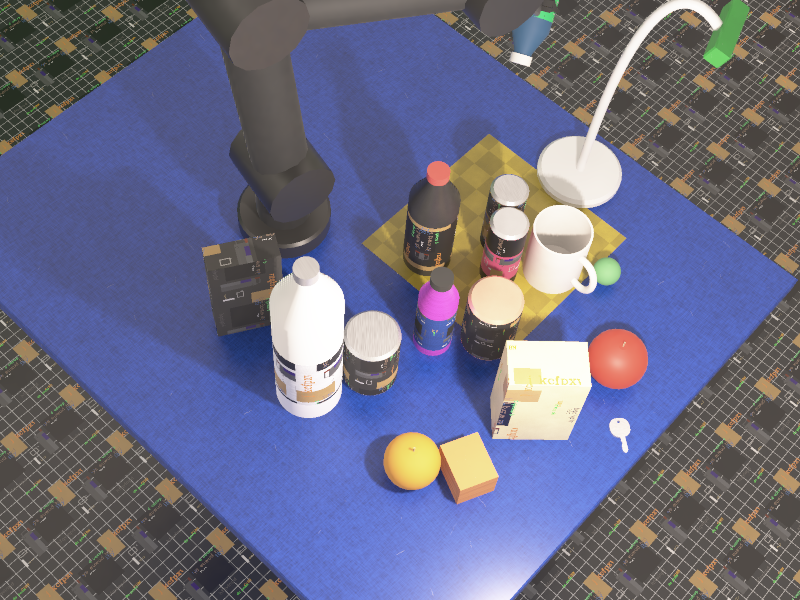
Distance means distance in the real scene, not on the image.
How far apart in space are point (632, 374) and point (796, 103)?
178.6 centimetres

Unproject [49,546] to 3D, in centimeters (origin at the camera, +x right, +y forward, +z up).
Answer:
(-70.6, 242.3, -49.6)

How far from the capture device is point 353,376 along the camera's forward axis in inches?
61.86

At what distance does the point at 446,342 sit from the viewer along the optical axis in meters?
1.623

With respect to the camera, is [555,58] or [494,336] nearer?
[494,336]

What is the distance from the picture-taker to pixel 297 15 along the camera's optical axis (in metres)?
1.304

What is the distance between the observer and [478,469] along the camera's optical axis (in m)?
1.513

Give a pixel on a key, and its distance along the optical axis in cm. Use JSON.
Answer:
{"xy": [620, 431], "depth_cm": 159.9}

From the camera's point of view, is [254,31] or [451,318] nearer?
[254,31]

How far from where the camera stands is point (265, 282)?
155.1cm

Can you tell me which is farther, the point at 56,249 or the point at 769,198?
the point at 769,198

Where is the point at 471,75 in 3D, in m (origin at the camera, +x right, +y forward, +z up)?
(0.112, 1.892, 0.353)

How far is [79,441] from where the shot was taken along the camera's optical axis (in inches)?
99.91

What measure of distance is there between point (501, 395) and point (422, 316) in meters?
0.151

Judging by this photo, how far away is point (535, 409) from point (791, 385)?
1.386 m

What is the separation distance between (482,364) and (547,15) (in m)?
0.491

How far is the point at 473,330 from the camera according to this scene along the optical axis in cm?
158.8

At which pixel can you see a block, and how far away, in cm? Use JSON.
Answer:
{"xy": [467, 468], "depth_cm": 151.3}

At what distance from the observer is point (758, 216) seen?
2.920 meters
